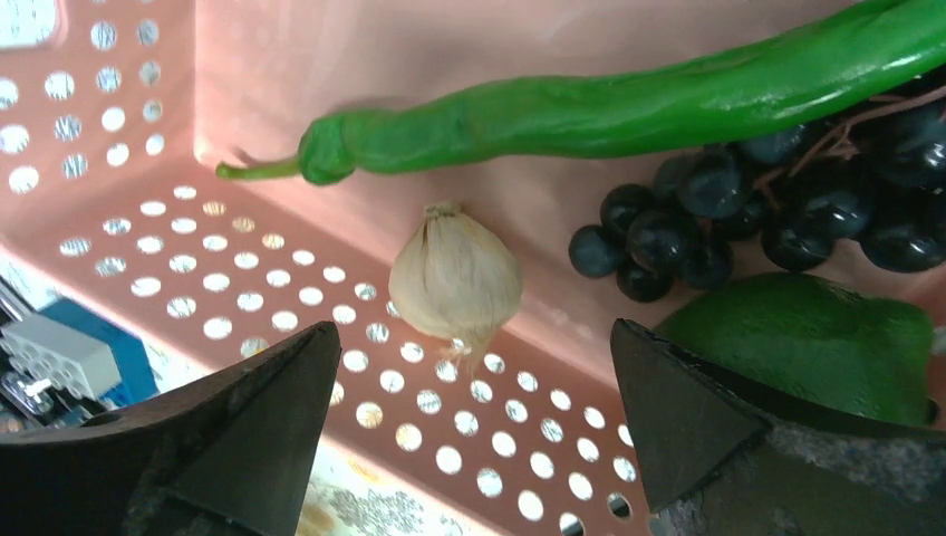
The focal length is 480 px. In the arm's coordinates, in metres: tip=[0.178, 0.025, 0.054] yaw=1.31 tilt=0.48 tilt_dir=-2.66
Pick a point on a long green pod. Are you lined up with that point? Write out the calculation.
Long green pod: at (750, 89)
Where the gripper would land: (494, 300)
Error right in the image ≈ 0.060 m
Error up in the image ≈ 0.074 m
Image right, in the arm's axes = (cos(yaw), sin(yaw)) = (cos(1.31), sin(1.31)) = (0.258, 0.966)
Image up, in the arm's axes = (-sin(yaw), cos(yaw)) = (-0.966, 0.258)
Move = error right × image right + error up × image up = 0.060 × (0.258, 0.966) + 0.074 × (-0.966, 0.258) = (-0.056, 0.077) m
Target = tip + move = (0.178, 0.025) + (-0.056, 0.077) = (0.122, 0.102) m
Length of the move = √((-0.056)² + 0.077²) = 0.095 m
Lined up (within 0.02 m)? 0.095 ≥ 0.02, so no
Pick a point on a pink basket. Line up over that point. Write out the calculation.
Pink basket: at (165, 86)
Where the gripper would land: (494, 300)
Error right in the image ≈ -0.141 m
Error up in the image ≈ 0.062 m
Image right, in the arm's axes = (cos(yaw), sin(yaw)) = (cos(1.31), sin(1.31)) = (0.258, 0.966)
Image up, in the arm's axes = (-sin(yaw), cos(yaw)) = (-0.966, 0.258)
Move = error right × image right + error up × image up = -0.141 × (0.258, 0.966) + 0.062 × (-0.966, 0.258) = (-0.096, -0.120) m
Target = tip + move = (0.178, 0.025) + (-0.096, -0.120) = (0.082, -0.095) m
Length of the move = √((-0.096)² + (-0.120)²) = 0.154 m
Lined up before the move (within 0.02 m)? 0.154 ≥ 0.02, so no
